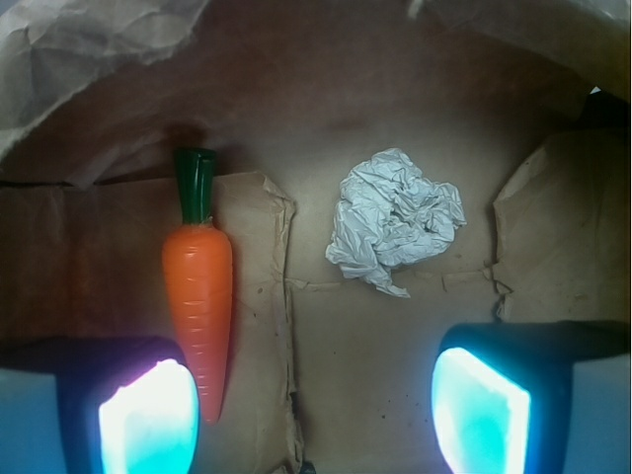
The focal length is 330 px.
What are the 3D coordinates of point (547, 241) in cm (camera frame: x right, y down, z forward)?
(13.4, 0.0, 16.8)

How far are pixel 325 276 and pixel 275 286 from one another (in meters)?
0.03

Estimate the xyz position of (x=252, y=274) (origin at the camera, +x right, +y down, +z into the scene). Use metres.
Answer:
(-0.025, 0.017, 0.172)

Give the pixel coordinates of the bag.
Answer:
(89, 237)

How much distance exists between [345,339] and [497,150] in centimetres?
12.8

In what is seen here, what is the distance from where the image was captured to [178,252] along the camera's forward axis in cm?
14.4

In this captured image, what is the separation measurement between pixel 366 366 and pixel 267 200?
0.10m

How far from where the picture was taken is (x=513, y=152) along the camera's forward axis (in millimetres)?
167

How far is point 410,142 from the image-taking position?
0.544ft

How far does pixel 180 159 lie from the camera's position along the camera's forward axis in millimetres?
149

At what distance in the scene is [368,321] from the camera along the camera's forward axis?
17.1cm

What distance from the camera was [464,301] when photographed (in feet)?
0.56

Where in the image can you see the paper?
(395,222)

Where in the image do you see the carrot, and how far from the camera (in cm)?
[198, 286], 14.6 cm

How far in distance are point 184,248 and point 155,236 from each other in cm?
3.3

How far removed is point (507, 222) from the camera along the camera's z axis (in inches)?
6.64

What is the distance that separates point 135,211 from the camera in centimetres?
16.7
